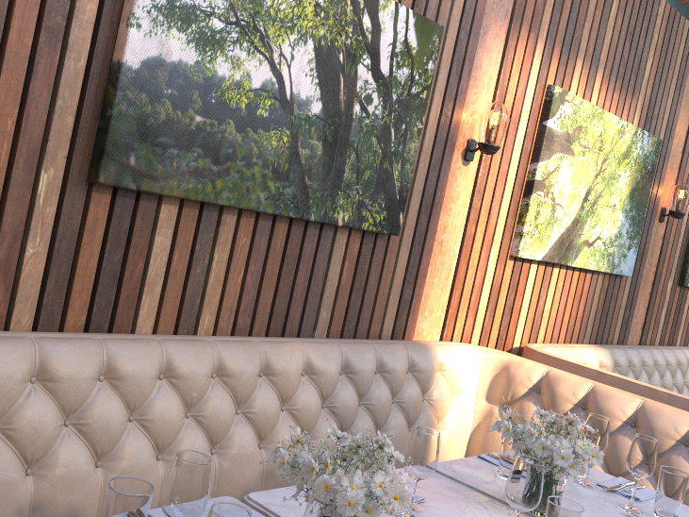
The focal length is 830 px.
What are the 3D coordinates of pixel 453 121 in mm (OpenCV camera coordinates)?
(543, -683, 4147)

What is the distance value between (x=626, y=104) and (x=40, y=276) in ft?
13.8

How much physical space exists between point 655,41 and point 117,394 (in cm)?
455

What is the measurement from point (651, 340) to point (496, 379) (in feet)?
9.59

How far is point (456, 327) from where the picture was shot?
4558mm

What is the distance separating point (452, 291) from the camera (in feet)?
14.6

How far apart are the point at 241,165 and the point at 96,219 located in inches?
23.7

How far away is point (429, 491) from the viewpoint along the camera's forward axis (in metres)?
2.54

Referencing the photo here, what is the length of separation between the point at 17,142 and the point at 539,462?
1.76 m

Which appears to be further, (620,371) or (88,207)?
(620,371)

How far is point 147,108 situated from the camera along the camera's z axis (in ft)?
8.96

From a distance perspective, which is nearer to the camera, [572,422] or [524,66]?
[572,422]

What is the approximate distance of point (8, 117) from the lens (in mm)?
2447

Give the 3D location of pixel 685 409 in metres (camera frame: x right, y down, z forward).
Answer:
(1.69, 0.75, 4.26)

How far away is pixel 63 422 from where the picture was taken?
2560 millimetres

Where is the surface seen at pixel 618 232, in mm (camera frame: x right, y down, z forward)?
(1849, -179, 5722)

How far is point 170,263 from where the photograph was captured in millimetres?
3030

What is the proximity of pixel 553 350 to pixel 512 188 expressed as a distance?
1068 millimetres

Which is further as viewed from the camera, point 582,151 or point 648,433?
point 582,151

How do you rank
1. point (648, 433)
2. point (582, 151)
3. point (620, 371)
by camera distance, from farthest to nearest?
point (620, 371)
point (582, 151)
point (648, 433)

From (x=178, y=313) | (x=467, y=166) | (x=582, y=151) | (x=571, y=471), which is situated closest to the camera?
(x=571, y=471)

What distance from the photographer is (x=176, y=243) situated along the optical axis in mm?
3022

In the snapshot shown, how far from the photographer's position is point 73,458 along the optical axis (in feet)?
8.30
